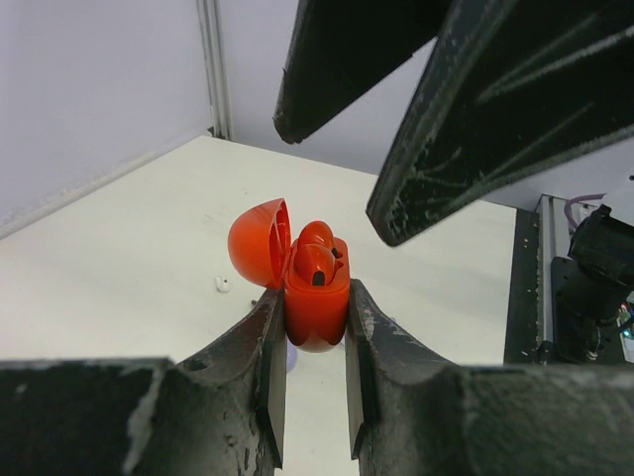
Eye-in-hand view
viewer distance to the red charging case seen at (317, 298): 0.11 metres
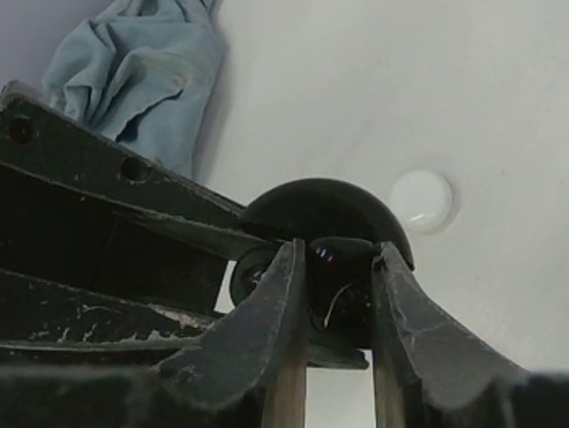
viewer distance to the blue-grey cloth seen at (146, 55): 0.62 metres
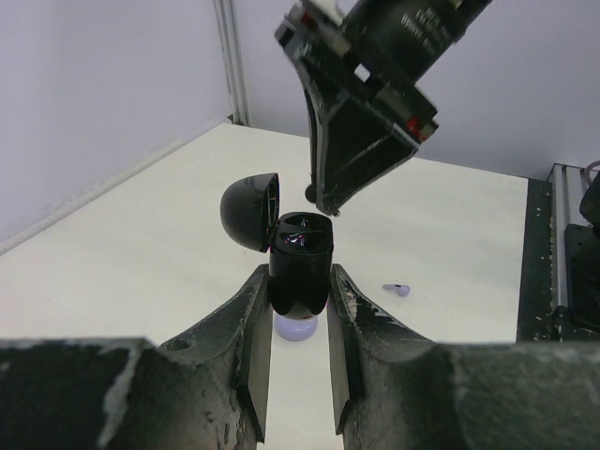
viewer distance to the open charging case seen at (302, 246): 0.12 metres
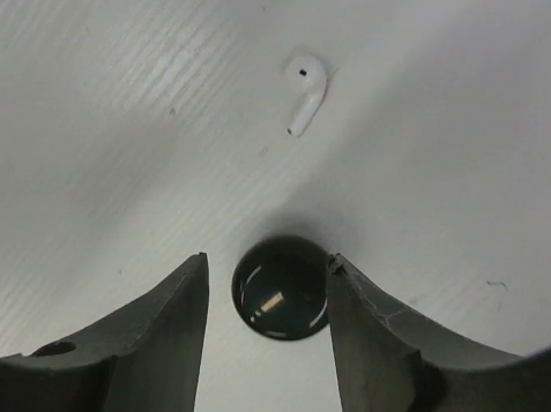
viewer distance to the loose white earbud seen at (304, 91): 0.19 metres
